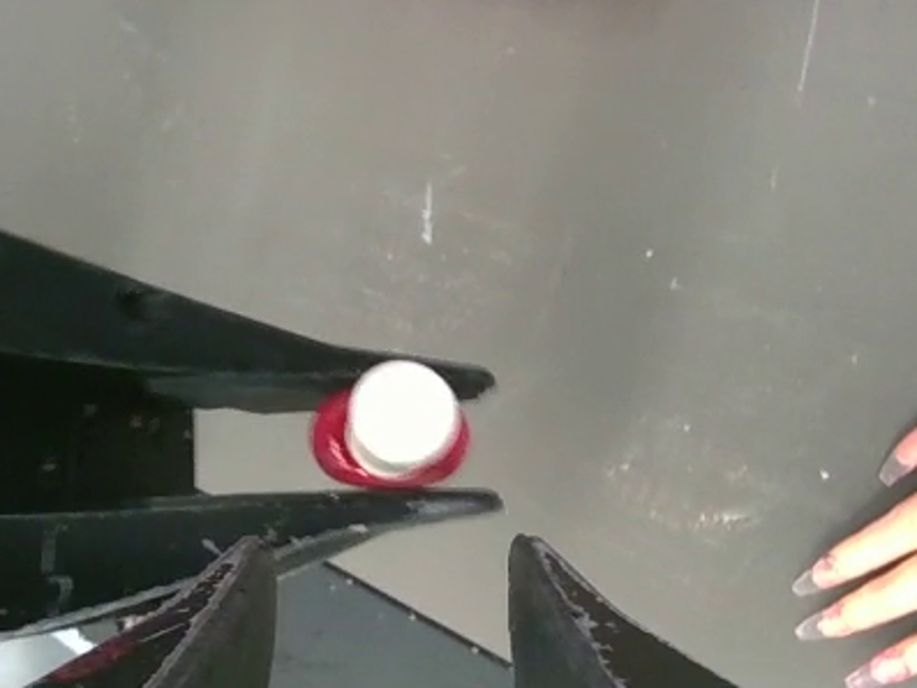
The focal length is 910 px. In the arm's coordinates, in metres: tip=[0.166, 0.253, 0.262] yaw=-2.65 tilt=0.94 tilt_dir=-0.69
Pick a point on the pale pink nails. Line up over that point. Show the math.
Pale pink nails: pixel (814, 578)
Where the gripper would land: (684, 465)
Gap right in the picture ~ 0.051 m
Gap up in the picture ~ -0.041 m
Picture right, in the arm's axes = (cos(yaw), sin(yaw)) = (cos(-2.65), sin(-2.65)) = (-0.882, -0.472)
Picture up, in the arm's axes = (-sin(yaw), cos(yaw)) = (0.472, -0.882)
Move = gap right * picture right + gap up * picture up = 0.051 * (-0.882, -0.472) + (-0.041) * (0.472, -0.882) = (-0.064, 0.012) m
Goal = tip + move = (0.166, 0.253) + (-0.064, 0.012) = (0.102, 0.265) m
Distance to move = sqrt((-0.064)**2 + 0.012**2) = 0.065 m
Lined up already (within 0.02 m)? 0.065 >= 0.02, so no
